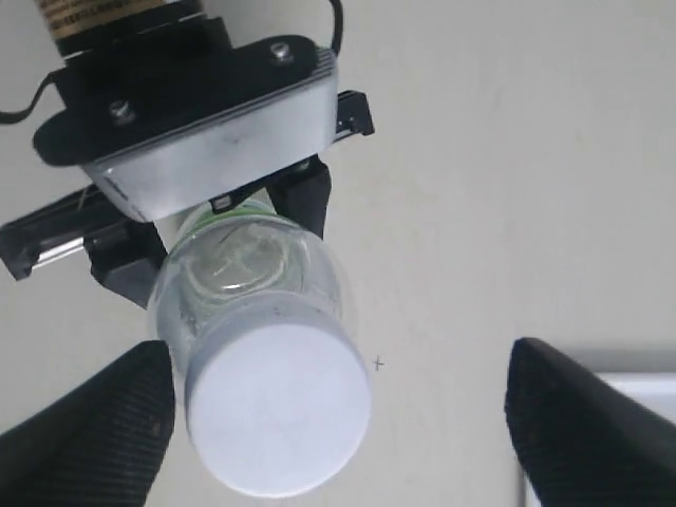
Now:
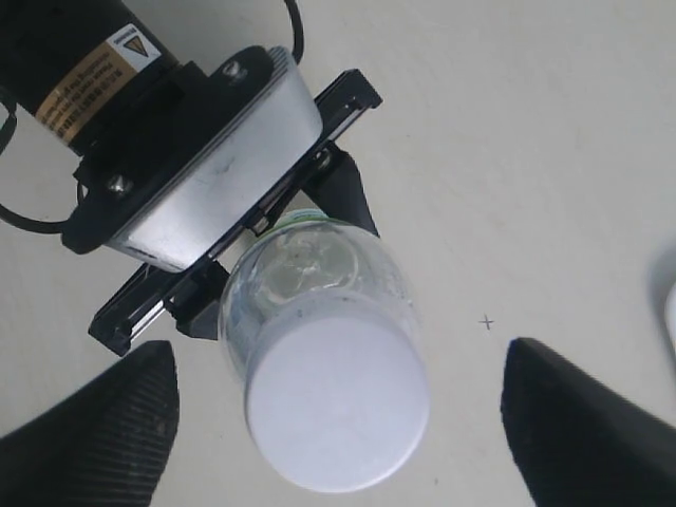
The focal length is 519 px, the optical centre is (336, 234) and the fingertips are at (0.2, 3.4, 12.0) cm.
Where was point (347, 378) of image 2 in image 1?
[297, 387]
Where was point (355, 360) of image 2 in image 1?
[311, 372]
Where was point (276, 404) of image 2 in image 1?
[222, 396]
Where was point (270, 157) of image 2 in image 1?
[278, 147]
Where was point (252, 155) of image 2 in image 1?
[264, 138]
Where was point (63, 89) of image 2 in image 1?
out of view
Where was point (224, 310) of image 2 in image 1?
[164, 279]
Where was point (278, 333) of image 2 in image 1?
[244, 326]
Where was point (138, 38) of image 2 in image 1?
out of view
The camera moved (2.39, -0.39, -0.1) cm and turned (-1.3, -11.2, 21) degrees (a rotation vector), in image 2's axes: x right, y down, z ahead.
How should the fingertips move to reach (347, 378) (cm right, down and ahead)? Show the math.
Same point in image 1: (297, 387)
Lens distortion: small
Without the rotation = (297, 387) rotated by (1.3, 11.2, -21) degrees = (453, 362)
Parallax in x = 453 - 347 = 106 px
Pixels from centre = 453 - 336 = 117 px
Depth = (focal length * move right - pixels from centre * move ahead) / parallax = (519 * 2.39 - 117 * (-0.1)) / 106 = (1240.41 - (-11.7)) / 106 = 1252.11 / 106 = 11.8 cm
Right of the camera = (x - centre x) * depth / focal length = (347 - 336) * 11.8 / 519 = 0.3 cm
Down from the camera = (y - centre y) * depth / focal length = (378 - 234) * 11.8 / 519 = 3.3 cm
Offset = (right, down, depth) - fingertips = (0.3, 3.3, 11.8) - (0.2, 3.4, 12.0) = (0.1, -0.1, -0.2) cm
Between the fingers? yes
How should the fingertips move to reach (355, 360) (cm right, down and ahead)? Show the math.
Same point in image 1: (311, 372)
Lens distortion: small
Without the rotation = (311, 372) rotated by (1.3, 11.2, -21) degrees = (461, 343)
Parallax in x = 461 - 355 = 106 px
Pixels from centre = 461 - 336 = 125 px
Depth = (focal length * move right - pixels from centre * move ahead) / parallax = (519 * 2.39 - 125 * (-0.1)) / 106 = (1240.41 - (-12.5)) / 106 = 1252.91 / 106 = 11.8 cm
Right of the camera = (x - centre x) * depth / focal length = (355 - 336) * 11.8 / 519 = 0.4 cm
Down from the camera = (y - centre y) * depth / focal length = (360 - 234) * 11.8 / 519 = 2.9 cm
Offset = (right, down, depth) - fingertips = (0.4, 2.9, 11.8) - (0.2, 3.4, 12.0) = (0.2, -0.5, -0.2) cm
Between the fingers? yes
